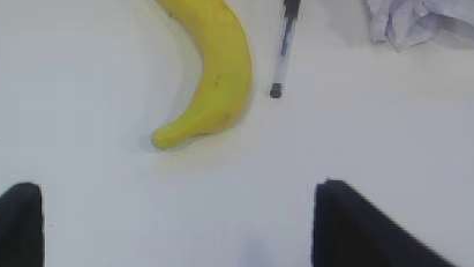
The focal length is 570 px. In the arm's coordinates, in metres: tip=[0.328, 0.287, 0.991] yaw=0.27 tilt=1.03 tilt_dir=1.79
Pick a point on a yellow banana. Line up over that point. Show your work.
Yellow banana: at (204, 45)
Going straight down, the gripper lands: below the picture
Error right in the picture ≈ 0.041 m
Error up in the picture ≈ 0.225 m
Picture right, in the arm's axes = (cos(yaw), sin(yaw)) = (cos(0.27), sin(0.27)) = (0.964, 0.267)
Picture up, in the arm's axes = (-sin(yaw), cos(yaw)) = (-0.267, 0.964)
Move = error right × picture right + error up × picture up = 0.041 × (0.964, 0.267) + 0.225 × (-0.267, 0.964) = (-0.021, 0.228) m
New position = tip + move = (0.328, 0.287) + (-0.021, 0.228) = (0.307, 0.515) m
Distance to move = √((-0.021)² + 0.228²) = 0.229 m
Lined up before moving (within 0.02 m)? 0.229 ≥ 0.02, so no
